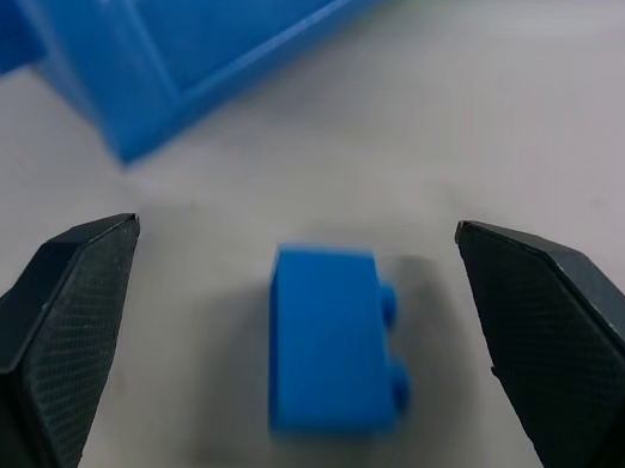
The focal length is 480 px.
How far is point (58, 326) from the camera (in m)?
0.064
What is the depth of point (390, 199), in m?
0.122
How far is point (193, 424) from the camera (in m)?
0.089
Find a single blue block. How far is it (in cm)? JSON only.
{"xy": [329, 341], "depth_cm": 8.3}
